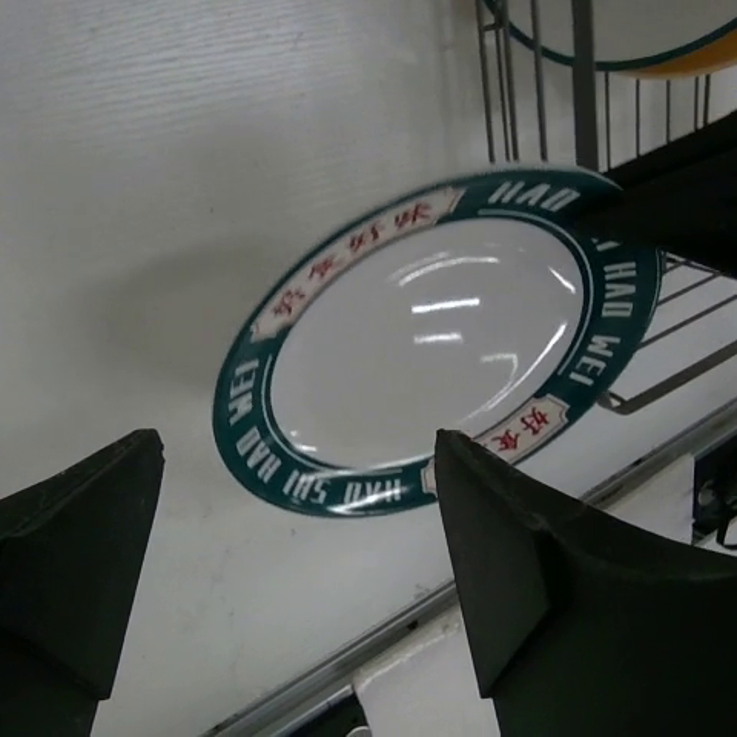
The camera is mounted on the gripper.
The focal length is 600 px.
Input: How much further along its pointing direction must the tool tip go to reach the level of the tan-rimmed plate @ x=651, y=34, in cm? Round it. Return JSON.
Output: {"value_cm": 23}
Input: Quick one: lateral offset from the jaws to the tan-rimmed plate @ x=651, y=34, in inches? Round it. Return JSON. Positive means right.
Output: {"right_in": 7}
